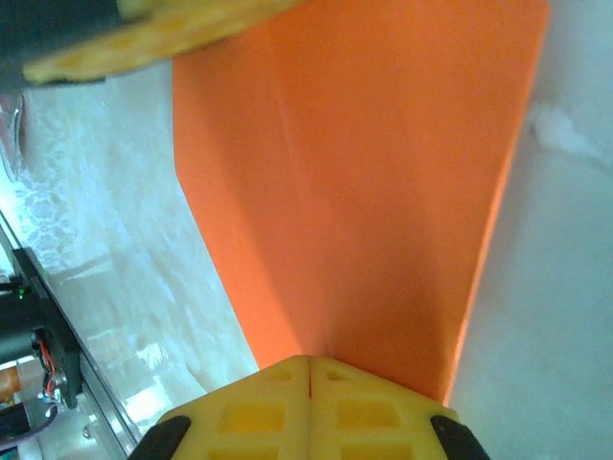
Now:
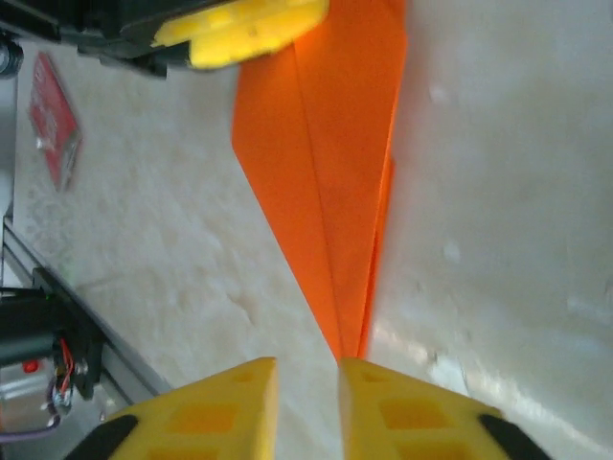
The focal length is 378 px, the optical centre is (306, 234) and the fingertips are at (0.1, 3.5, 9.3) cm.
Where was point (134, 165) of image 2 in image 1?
[75, 155]
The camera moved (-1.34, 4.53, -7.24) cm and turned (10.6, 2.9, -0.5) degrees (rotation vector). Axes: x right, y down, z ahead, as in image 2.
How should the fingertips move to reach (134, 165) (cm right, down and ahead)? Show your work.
Match in image 1: (75, 155)
Lens distortion: small
With the camera's turn undone = (75, 155) rotated by (-10.6, -2.9, 0.5) degrees = (54, 223)
Disparity in x = 54 - 134 = -80 px
Pixels from centre = 54 - 306 = -252 px
Depth = (focal length * move right - pixels from centre * move ahead) / disparity = (378 * (-1.34) - (-252) * (-7.24)) / (-80) = (-506.52 - 1824.48) / (-80) = -2331 / (-80) = 29.1 cm
Right of the camera ≈ -13.4 cm
Down from the camera ≈ -5.3 cm
Offset = (right, down, depth) - fingertips = (-13.4, -5.3, 29.1) - (0.1, 3.5, 9.3) = (-13.5, -8.8, 19.8) cm
Between the fingers? no
